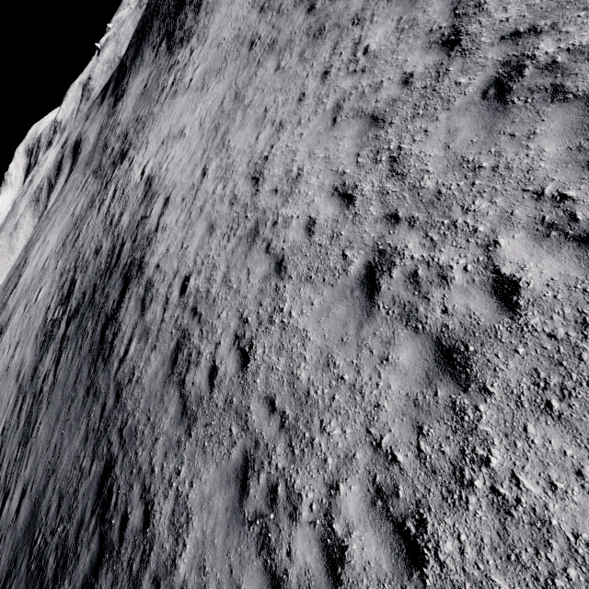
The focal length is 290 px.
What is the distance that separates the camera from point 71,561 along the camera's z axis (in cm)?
796

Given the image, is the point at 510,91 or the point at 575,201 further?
the point at 510,91

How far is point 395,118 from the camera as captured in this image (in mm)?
6574

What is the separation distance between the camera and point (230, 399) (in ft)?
20.2

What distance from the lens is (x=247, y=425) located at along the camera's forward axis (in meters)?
5.59

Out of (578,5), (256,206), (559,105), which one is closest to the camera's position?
(559,105)

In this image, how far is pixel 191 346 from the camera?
7.82 m

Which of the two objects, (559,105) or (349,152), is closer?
(559,105)

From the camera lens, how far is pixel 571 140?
13.6 feet

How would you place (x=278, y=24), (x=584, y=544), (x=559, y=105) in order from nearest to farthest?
1. (x=584, y=544)
2. (x=559, y=105)
3. (x=278, y=24)

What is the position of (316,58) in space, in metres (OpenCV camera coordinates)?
(0.77, -8.35, 10.42)

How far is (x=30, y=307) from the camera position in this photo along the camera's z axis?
81.6ft

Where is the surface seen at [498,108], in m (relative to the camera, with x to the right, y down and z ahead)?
(3.51, -3.21, 5.07)

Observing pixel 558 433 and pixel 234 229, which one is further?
pixel 234 229

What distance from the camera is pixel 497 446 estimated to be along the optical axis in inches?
129

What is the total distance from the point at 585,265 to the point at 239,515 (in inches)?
242

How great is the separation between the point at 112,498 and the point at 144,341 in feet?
14.0

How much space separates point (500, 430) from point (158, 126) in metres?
26.8

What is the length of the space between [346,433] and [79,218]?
106 ft

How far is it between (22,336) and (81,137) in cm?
7226

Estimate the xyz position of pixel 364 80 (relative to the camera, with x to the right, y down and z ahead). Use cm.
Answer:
(190, -578, 795)

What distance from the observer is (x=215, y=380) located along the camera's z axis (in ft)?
21.9

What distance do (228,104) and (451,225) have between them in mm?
13808
